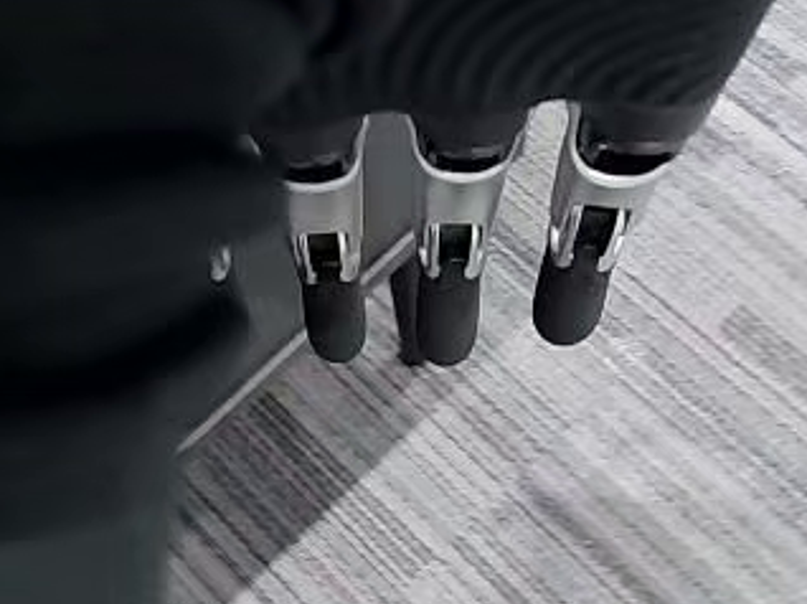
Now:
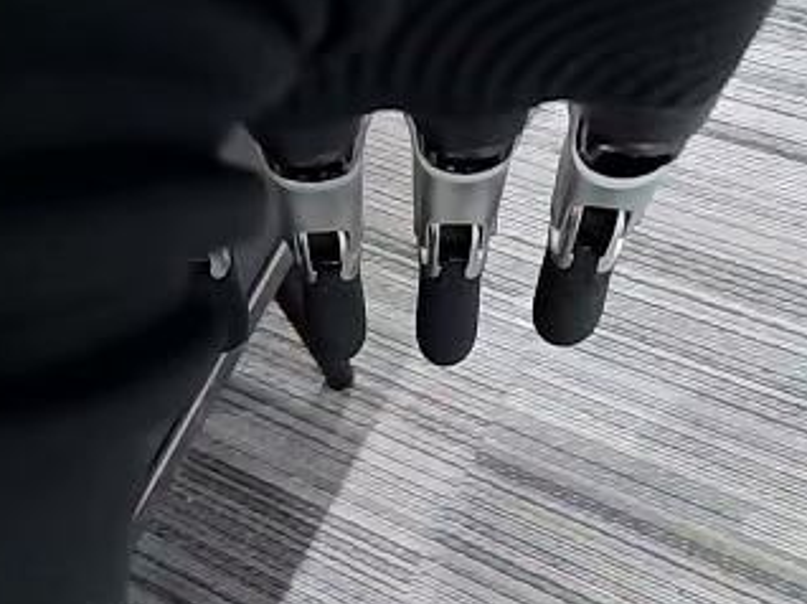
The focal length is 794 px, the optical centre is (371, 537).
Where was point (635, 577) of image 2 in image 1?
out of view
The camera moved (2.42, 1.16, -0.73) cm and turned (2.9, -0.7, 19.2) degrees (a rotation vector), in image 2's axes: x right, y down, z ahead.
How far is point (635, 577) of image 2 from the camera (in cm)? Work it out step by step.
Same point in image 1: out of view, so can't triangulate
Estimated depth ≈ 55.2 cm
